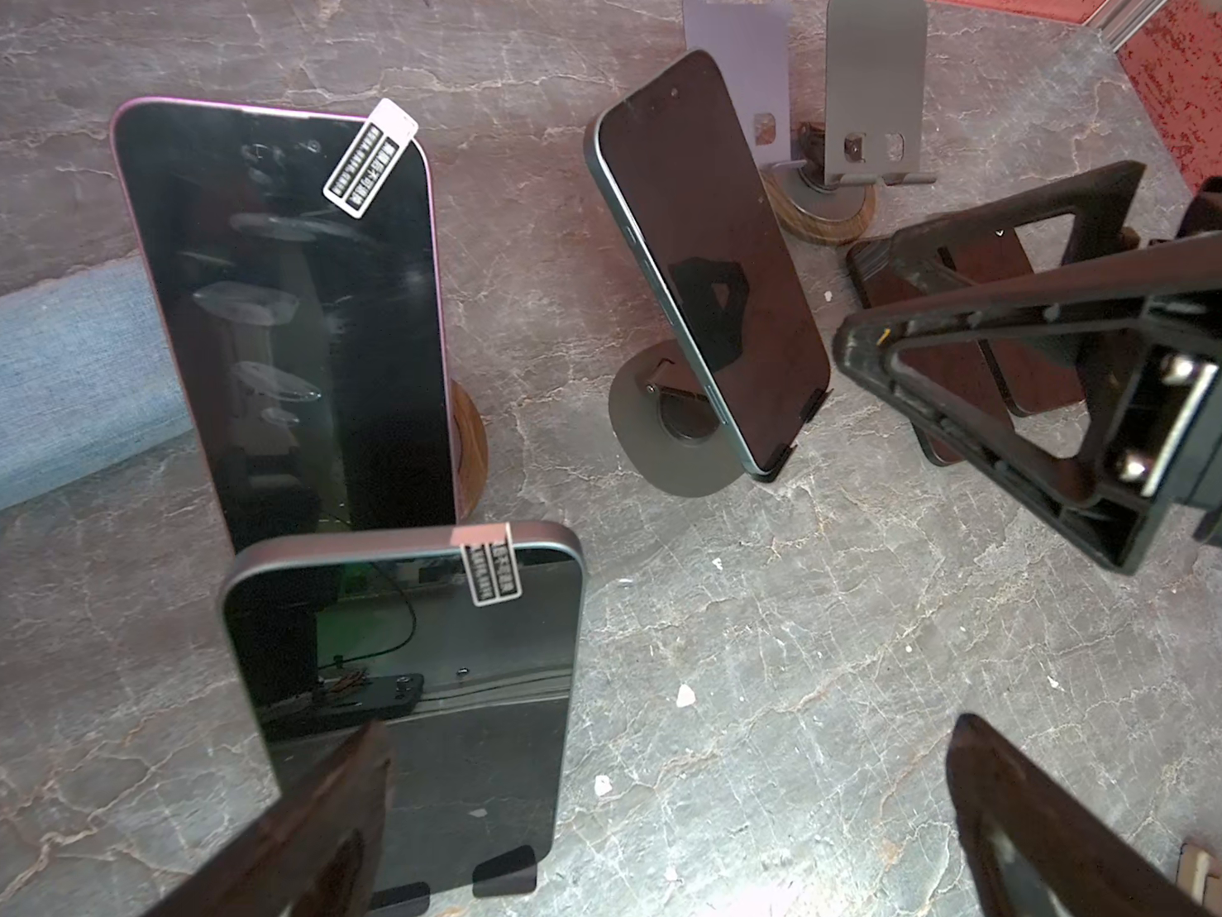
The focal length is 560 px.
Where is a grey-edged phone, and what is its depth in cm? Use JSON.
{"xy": [669, 154], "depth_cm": 19.3}
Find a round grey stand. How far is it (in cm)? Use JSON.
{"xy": [680, 450], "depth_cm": 29.5}
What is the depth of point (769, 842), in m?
0.246
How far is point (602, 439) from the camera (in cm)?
28.5
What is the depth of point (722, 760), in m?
0.252
